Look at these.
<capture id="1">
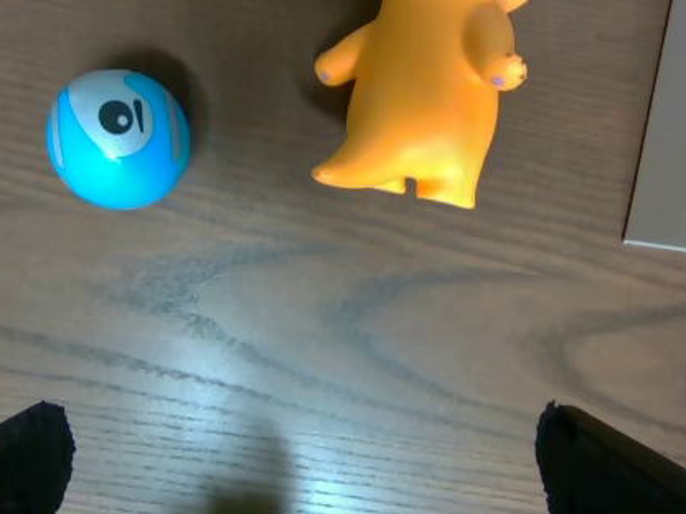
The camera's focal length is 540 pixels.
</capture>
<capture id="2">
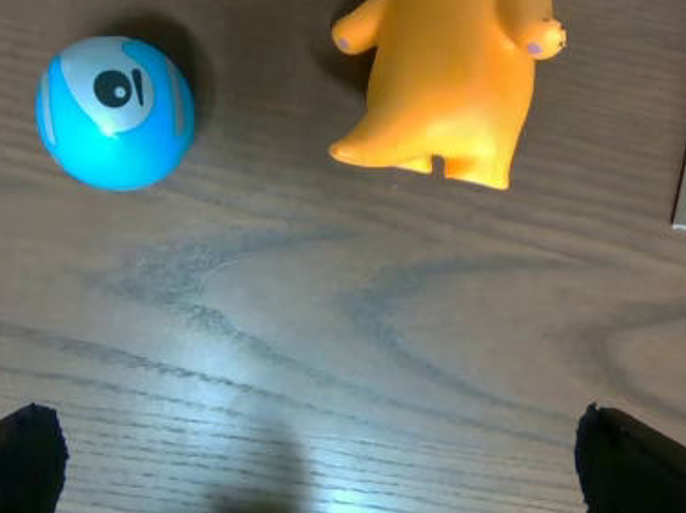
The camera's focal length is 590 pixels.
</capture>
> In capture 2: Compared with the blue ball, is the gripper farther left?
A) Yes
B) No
B
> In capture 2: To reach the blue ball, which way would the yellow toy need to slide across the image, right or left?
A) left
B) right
A
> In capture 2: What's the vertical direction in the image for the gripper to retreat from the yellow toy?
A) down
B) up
A
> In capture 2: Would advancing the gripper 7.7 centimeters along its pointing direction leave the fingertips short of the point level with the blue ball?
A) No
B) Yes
B
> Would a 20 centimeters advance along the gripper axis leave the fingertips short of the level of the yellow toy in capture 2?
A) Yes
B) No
B
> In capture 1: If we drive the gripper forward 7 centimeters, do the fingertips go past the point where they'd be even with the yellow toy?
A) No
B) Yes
A
